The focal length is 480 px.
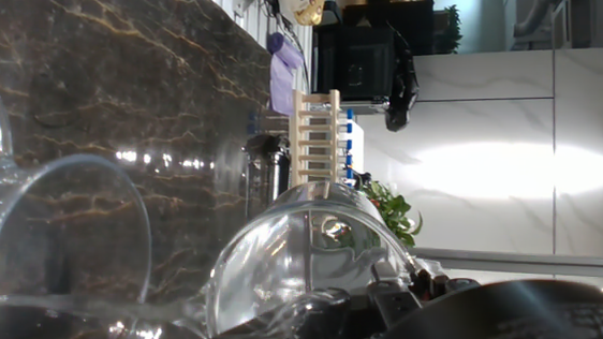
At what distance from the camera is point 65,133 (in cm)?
36.1

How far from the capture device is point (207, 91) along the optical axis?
22.79 inches

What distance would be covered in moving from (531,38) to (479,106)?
79.2 cm

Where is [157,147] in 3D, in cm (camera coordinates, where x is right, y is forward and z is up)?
(-14.0, 47.7, 2.1)

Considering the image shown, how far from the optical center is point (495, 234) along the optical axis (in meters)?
3.751

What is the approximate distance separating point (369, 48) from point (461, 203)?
1477 mm

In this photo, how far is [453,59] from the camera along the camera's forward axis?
400.4 centimetres

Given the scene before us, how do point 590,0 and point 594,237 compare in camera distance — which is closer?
point 594,237

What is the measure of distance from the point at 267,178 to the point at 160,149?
0.986 ft

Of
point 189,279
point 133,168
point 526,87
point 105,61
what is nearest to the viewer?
point 105,61

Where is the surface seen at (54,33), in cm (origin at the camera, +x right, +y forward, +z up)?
(-17.3, 34.7, 9.5)

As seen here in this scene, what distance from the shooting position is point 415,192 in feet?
12.926

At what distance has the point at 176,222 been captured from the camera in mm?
515

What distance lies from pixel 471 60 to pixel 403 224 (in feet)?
7.526

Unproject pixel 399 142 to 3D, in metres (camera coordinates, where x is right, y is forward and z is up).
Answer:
(0.821, 4.027, 0.229)

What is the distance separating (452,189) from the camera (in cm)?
386.4

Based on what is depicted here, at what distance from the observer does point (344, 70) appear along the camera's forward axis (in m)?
3.360

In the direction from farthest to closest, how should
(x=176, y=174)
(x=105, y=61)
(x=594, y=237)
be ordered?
(x=594, y=237)
(x=176, y=174)
(x=105, y=61)

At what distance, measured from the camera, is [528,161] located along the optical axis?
3738 millimetres

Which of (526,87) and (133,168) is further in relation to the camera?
(526,87)

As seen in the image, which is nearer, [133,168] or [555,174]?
[133,168]

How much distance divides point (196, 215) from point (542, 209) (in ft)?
12.128

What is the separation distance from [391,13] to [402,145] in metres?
1.411
